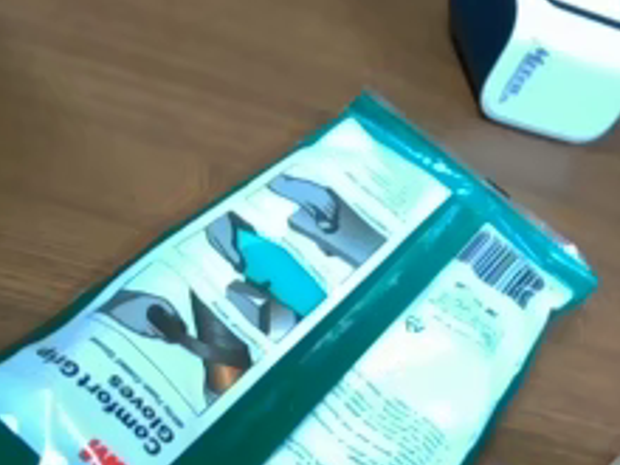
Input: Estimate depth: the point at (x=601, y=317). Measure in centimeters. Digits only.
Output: 44.2
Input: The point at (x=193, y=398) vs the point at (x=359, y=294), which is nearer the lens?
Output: point at (x=193, y=398)
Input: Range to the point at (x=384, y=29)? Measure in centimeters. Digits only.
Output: 53.7
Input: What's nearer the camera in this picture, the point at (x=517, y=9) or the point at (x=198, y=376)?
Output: point at (x=198, y=376)
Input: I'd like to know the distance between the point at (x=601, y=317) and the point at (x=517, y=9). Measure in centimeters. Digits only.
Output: 16.3
